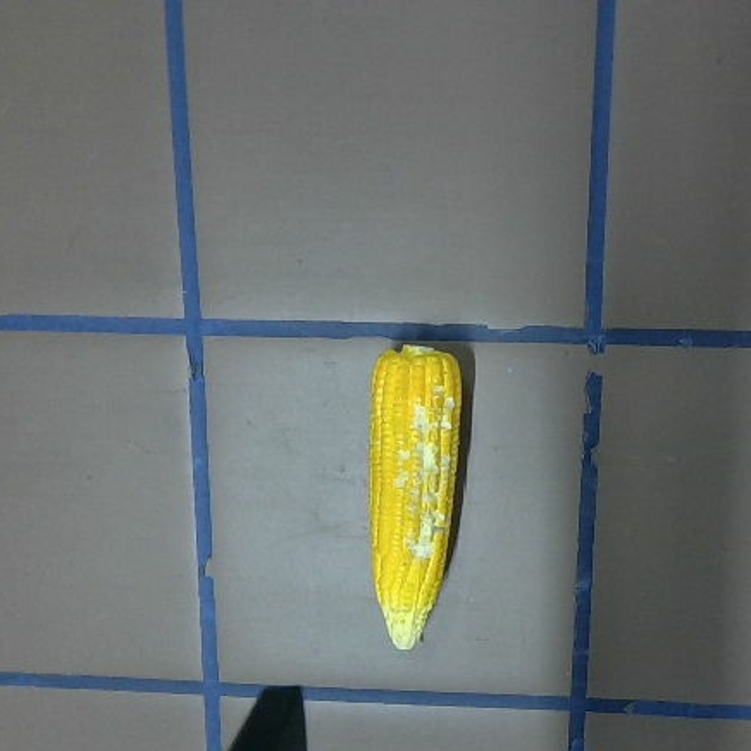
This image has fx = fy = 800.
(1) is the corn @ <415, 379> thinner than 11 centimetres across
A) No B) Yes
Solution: B
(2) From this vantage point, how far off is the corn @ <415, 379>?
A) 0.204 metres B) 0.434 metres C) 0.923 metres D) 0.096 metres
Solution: B
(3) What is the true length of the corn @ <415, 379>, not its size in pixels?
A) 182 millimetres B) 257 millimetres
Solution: A
